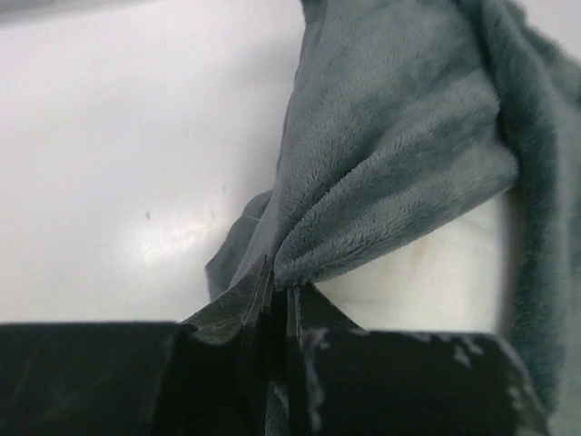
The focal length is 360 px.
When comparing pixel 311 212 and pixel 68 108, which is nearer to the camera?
pixel 311 212

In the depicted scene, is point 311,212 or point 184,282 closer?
point 311,212

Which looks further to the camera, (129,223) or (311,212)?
(129,223)

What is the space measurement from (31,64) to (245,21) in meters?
0.244

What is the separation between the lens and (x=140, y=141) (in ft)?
1.329

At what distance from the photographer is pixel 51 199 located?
385 mm

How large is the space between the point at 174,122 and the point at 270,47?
15.0cm

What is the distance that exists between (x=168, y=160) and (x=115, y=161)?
0.057 meters

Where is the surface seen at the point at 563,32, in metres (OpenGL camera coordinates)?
(0.414, 0.284, -0.537)

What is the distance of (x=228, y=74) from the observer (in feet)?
1.398

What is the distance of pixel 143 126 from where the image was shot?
0.406 m

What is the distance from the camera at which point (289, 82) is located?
44.0cm

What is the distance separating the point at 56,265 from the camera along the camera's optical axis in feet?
1.262

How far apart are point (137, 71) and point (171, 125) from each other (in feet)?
0.236

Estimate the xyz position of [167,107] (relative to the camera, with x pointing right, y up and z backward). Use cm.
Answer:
(-14.4, 12.9, -41.2)

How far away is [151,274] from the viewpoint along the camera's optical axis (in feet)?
1.321

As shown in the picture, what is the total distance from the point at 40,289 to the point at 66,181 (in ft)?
0.394

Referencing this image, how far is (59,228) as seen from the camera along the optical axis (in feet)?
1.266

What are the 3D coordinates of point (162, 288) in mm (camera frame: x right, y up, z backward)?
(-148, -79, -404)

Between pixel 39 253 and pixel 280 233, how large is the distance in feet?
1.191

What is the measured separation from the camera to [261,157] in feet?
1.408
